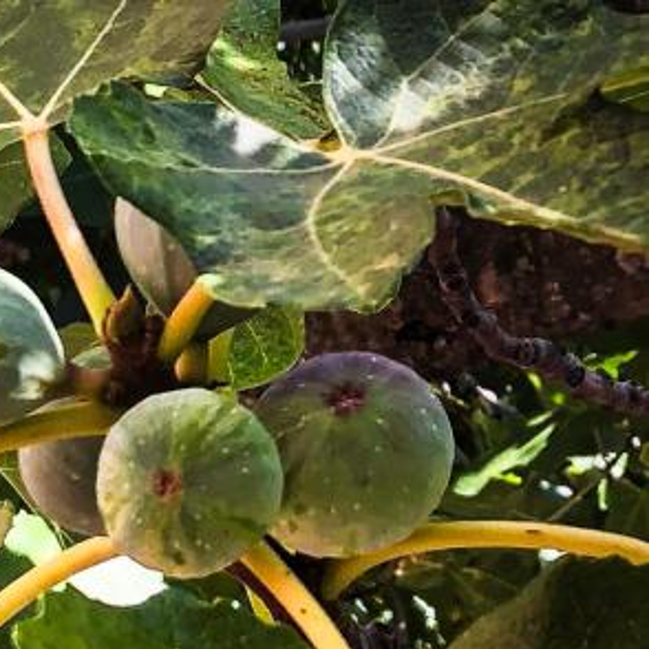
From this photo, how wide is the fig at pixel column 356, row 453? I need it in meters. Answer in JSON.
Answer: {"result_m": 0.044}
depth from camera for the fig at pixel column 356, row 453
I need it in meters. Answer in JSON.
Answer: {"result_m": 0.548}
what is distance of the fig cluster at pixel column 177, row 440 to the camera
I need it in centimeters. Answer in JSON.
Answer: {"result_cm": 52.7}
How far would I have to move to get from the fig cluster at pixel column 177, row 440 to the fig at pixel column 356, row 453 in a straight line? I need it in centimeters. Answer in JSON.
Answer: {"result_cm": 4.6}
